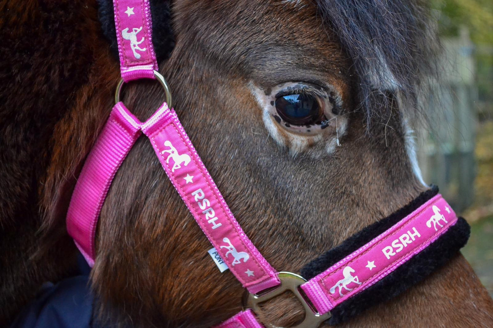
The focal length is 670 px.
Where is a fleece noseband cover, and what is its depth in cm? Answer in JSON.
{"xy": [401, 272], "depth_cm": 58.9}
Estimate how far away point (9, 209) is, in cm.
61.3
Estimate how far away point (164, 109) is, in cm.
59.7
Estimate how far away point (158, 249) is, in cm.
61.4
